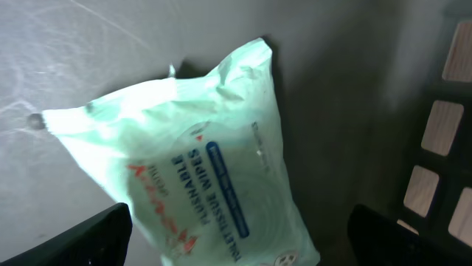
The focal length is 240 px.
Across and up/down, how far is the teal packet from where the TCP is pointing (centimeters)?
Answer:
Left by 2.3cm and up by 2.9cm.
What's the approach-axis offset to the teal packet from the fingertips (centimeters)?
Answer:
About 1.0cm.
